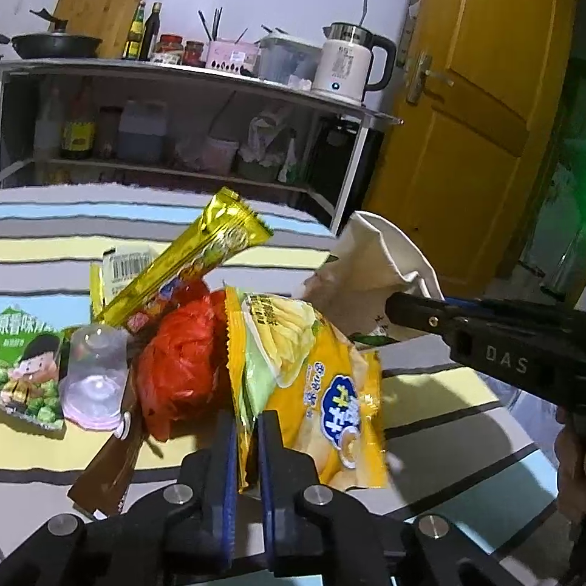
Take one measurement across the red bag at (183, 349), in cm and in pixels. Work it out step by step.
True span: about 8.3 cm
Edges: (166, 439), (198, 278)
Apparent span = sqrt((198 - 166)^2 + (439 - 278)^2) = 164 px
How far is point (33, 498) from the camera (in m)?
0.13
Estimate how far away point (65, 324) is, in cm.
23.3
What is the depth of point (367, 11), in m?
1.01
